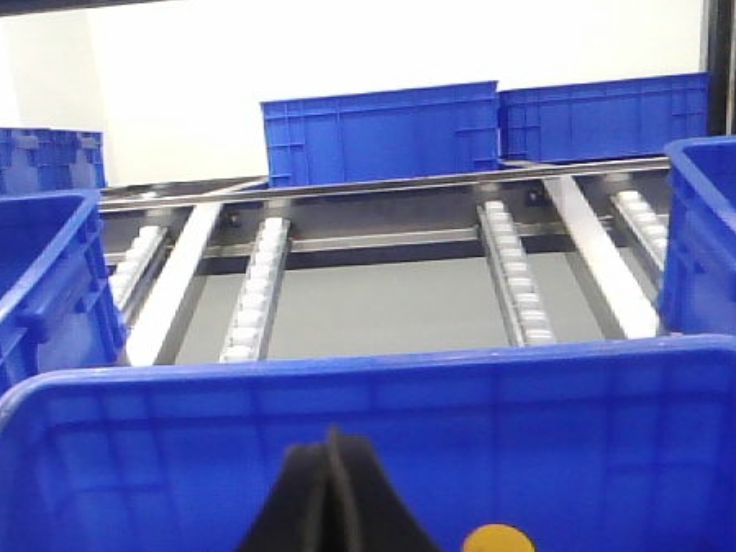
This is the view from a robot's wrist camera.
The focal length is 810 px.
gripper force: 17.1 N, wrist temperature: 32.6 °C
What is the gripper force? 17.1 N
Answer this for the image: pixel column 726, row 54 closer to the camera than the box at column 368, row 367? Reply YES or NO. NO.
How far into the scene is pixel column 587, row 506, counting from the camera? About 50.5 centimetres.
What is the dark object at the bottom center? Probably the robot's gripper
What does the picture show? Blue plastic bins sit on and around a metal rack with roller tracks, with a dark gripper and a round orange-yellow thing at the bottom.
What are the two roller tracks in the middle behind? The front blue bin
